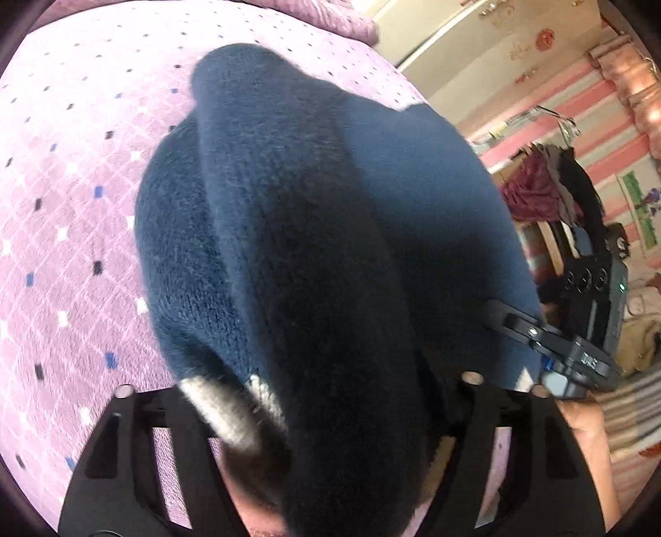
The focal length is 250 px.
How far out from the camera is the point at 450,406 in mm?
68

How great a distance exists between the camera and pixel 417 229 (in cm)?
13.4

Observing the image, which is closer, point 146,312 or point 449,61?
point 146,312

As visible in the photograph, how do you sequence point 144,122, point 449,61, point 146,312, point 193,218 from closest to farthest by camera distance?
point 193,218, point 146,312, point 144,122, point 449,61

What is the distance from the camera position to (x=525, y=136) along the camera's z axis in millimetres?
1288

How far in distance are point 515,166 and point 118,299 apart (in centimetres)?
170.5

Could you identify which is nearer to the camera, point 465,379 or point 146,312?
point 465,379

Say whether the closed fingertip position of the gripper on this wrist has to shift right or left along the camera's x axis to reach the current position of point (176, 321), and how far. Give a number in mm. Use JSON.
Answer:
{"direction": "left", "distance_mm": 49}

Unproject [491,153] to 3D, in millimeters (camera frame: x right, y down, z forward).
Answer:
(1240, -854, 1540)

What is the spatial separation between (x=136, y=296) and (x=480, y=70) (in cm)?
175.2

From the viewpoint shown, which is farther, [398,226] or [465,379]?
[398,226]

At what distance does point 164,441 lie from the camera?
0.09 m

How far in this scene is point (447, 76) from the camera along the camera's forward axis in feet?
3.34

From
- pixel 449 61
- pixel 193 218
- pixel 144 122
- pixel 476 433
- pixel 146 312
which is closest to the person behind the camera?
pixel 476 433

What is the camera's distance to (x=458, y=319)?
12.3 cm

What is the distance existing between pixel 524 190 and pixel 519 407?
56.69 inches

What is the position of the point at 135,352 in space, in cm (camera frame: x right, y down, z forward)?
(-11.0, 4.9, 10.6)

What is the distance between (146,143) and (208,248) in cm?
15.9

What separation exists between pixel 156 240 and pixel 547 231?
1629 mm

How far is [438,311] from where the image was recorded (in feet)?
0.40

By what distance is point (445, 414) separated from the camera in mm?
66

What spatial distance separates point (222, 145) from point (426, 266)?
113 mm

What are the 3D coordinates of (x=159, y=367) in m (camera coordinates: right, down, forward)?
(-0.096, 0.058, 0.111)

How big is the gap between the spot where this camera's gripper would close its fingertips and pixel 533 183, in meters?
1.46

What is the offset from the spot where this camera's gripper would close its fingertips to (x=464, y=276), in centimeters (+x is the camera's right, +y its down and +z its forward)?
(7.8, -2.8, 0.2)

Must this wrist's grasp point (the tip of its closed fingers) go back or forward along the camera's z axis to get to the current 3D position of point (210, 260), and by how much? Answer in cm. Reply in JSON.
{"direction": "back", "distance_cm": 5.5}

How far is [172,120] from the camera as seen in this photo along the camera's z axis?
0.17m
